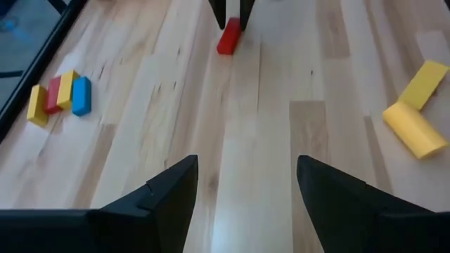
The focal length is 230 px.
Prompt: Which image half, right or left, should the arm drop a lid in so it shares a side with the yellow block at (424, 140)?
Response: Right

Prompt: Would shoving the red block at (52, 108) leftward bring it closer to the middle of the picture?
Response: No

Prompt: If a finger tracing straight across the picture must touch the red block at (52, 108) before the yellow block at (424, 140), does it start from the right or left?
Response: Left

